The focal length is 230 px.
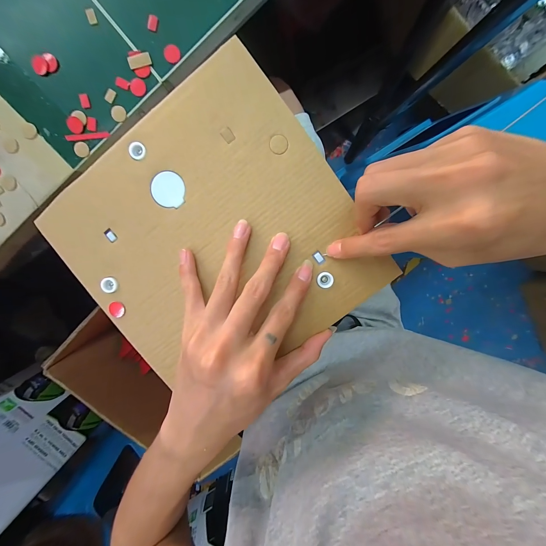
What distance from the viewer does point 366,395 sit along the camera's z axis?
0.749 ft

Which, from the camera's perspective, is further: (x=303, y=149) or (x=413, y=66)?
(x=413, y=66)

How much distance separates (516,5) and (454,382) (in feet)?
1.859

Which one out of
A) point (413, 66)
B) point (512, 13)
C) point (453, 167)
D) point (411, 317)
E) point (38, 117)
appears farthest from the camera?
point (411, 317)

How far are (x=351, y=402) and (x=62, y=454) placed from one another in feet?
2.669

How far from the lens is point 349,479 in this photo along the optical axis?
15.7 cm

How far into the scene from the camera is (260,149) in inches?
6.89

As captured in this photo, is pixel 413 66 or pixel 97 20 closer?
pixel 97 20

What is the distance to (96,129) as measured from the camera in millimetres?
218

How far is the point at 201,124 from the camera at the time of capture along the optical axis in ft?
0.575

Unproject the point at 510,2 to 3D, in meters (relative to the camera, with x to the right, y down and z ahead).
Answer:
(0.366, -0.416, 0.356)

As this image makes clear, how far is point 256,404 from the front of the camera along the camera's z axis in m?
0.148

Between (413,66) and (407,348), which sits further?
(413,66)

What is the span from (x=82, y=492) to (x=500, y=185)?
123.3 centimetres

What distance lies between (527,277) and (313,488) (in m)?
1.361

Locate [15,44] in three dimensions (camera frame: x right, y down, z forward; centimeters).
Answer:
(-22.5, -20.0, 20.2)

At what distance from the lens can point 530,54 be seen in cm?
57.2

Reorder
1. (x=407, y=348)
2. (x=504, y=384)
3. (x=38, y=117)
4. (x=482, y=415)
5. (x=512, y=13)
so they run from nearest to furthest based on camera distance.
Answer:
(x=482, y=415) < (x=504, y=384) < (x=38, y=117) < (x=407, y=348) < (x=512, y=13)

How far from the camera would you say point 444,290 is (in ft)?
3.548

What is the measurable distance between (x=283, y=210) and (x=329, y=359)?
0.254 meters

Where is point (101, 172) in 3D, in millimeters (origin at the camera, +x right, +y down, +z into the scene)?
(-135, -80, 183)

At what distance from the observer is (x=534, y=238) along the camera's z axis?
0.369 ft

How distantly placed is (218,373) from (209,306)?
4.4cm
